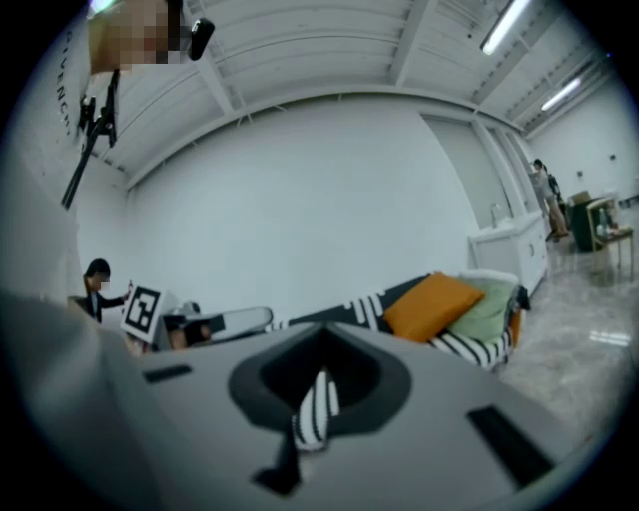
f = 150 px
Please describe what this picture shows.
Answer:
A fisheye view shows a bright, white-walled room with a grey device in the foreground, orange and green cushions on a black-and-white patterned covering, and several people around the room.
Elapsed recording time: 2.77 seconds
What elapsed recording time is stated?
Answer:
The stated elapsed recording time is 2.77 seconds.
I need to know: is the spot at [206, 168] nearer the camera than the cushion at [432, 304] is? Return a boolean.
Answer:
false
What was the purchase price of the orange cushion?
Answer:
The photo cannot show this.
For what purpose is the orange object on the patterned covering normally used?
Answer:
Resting or leaning on comfortably.
